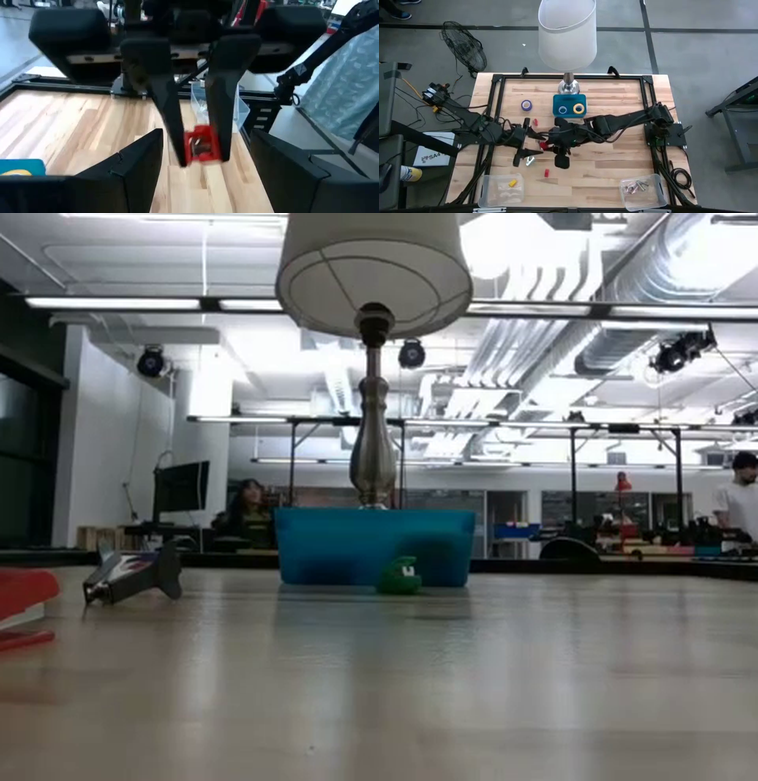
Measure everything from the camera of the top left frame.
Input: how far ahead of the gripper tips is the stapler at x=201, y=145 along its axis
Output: 5 millimeters
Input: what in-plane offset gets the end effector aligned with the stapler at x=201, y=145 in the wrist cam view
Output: left 4 millimeters, down 5 millimeters
